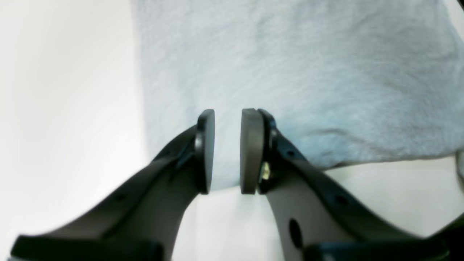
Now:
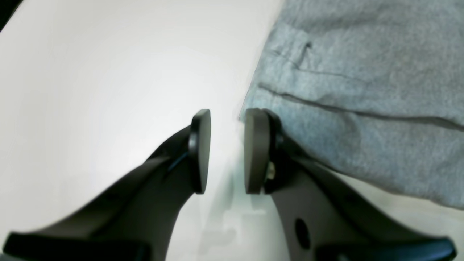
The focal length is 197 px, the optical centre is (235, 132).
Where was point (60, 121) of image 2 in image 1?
out of view
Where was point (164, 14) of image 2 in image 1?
out of view
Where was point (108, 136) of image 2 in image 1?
out of view
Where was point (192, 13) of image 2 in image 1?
out of view
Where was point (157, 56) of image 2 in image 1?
out of view
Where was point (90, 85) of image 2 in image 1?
out of view
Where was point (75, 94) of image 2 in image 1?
out of view
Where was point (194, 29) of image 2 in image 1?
out of view
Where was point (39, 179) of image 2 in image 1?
out of view
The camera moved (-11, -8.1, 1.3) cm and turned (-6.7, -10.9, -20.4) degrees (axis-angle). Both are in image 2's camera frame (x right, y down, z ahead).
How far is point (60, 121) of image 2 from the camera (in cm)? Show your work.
In image 1: out of view, so can't triangulate
Estimated depth ≈ 17.9 cm
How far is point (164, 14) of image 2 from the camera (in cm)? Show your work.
In image 1: out of view, so can't triangulate
Estimated depth ≈ 19.9 cm
